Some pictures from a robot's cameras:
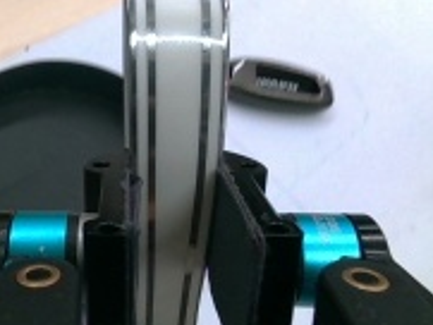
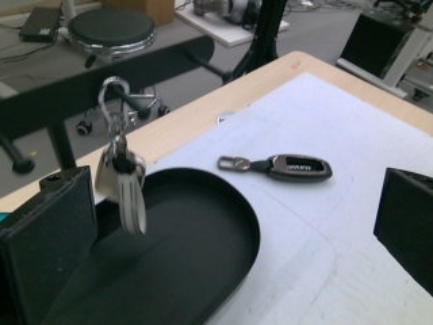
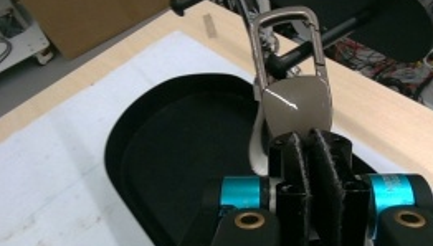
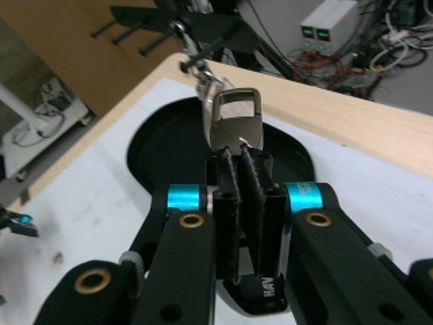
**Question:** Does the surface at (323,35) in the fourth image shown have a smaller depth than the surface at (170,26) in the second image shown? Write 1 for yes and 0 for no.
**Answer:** 1

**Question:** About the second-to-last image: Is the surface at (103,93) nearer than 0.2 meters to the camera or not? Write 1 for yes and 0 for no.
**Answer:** 0

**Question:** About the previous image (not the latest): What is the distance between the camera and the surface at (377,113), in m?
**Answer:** 0.338 meters

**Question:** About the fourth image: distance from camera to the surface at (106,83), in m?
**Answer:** 1.800 meters

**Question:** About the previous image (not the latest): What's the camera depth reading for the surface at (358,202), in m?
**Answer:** 0.070 meters

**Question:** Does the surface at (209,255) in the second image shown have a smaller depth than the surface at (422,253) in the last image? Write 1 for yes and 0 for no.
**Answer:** 0

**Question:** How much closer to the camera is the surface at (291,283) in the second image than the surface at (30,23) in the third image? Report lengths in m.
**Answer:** 1.687 meters

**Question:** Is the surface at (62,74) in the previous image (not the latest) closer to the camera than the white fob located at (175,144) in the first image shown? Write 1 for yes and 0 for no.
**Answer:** 0

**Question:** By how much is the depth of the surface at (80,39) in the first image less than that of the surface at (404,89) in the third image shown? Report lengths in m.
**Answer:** 0.702 meters

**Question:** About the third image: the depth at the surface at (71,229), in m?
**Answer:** 0.335 meters

